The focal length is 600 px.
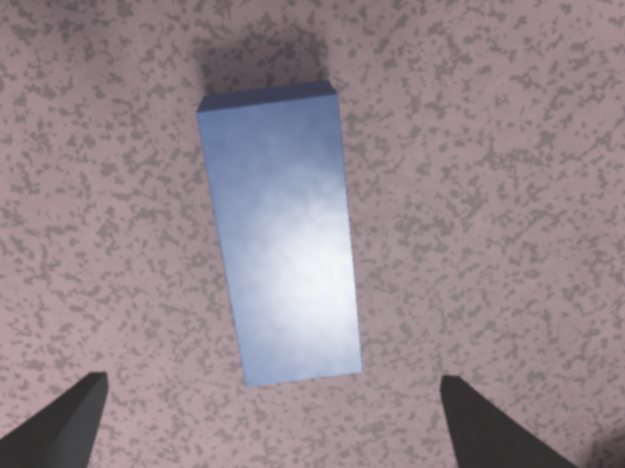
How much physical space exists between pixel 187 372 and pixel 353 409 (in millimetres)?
68

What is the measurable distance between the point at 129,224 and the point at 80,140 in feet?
0.106

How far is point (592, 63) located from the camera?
197 millimetres

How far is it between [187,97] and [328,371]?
10.1 centimetres

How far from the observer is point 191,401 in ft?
0.768

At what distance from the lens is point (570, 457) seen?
261 mm

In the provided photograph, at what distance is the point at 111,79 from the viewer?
18.5 centimetres

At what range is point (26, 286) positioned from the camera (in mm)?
210

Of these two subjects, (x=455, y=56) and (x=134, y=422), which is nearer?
(x=455, y=56)

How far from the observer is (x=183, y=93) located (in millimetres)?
189

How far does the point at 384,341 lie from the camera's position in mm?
231

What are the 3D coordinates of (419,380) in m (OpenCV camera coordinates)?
(0.042, 0.057, 0.239)

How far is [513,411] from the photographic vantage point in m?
0.249

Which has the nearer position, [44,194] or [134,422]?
[44,194]

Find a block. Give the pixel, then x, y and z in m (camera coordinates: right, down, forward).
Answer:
[284, 229], at (-0.008, -0.001, 0.181)

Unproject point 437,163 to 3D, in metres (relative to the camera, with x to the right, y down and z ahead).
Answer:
(0.042, -0.024, 0.205)

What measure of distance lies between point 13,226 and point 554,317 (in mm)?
198
